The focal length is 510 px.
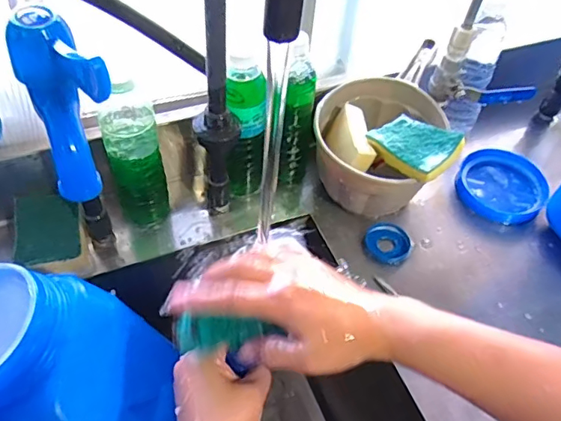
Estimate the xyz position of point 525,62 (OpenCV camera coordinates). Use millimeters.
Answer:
(381, -230, 795)

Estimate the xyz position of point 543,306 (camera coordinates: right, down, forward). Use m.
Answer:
(0.315, 0.114, 0.612)

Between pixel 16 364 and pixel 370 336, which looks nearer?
pixel 370 336

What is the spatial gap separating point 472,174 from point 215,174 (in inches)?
14.50

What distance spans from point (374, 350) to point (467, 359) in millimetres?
62

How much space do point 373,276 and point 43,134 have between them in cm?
42.1

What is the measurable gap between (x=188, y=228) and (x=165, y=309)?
0.284m

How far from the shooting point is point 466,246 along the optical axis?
2.165ft

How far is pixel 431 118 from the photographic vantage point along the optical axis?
0.675 metres

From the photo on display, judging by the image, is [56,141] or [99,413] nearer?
[56,141]

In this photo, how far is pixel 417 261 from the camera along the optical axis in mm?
642

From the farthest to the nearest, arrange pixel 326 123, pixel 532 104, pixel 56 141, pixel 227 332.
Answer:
pixel 532 104, pixel 326 123, pixel 227 332, pixel 56 141

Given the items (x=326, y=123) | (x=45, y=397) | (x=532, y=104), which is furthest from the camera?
(x=532, y=104)

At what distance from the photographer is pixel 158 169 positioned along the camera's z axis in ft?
2.006

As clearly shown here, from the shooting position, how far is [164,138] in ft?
2.088

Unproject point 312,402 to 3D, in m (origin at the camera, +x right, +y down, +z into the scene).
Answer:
(0.055, 0.325, 0.864)

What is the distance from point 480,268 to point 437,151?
166 mm

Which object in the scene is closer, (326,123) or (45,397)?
(45,397)

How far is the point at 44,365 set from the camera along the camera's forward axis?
426 millimetres

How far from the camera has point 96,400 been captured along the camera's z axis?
1.469ft

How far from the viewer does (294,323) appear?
36.0 centimetres

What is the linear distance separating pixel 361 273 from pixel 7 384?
390 mm

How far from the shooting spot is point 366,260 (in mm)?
636
